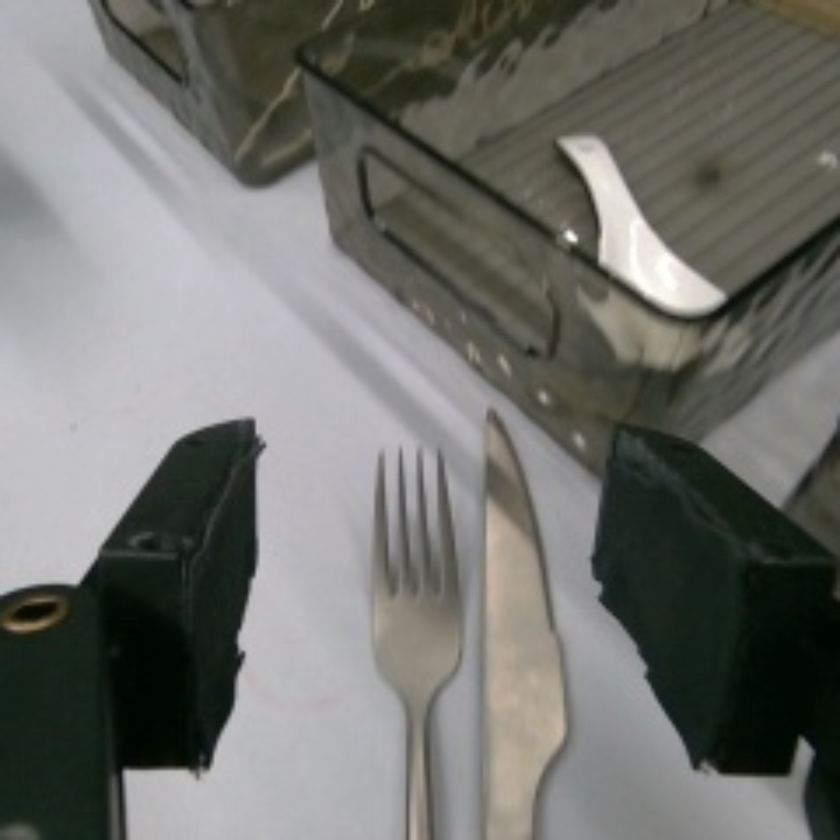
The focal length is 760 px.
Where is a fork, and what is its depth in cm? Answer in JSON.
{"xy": [418, 593], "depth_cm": 20.9}
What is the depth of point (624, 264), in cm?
25.1
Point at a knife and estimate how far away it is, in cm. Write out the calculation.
Position in the image: (519, 642)
Edge pixels: (484, 624), (551, 624)
Apparent size = 551 - 484 = 67 px
Real size ≈ 1.7 cm
Distance = focal length * real size / apparent size = 760 * 1.7 / 67 = 19.3 cm
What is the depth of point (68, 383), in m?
0.269
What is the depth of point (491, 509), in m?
0.220
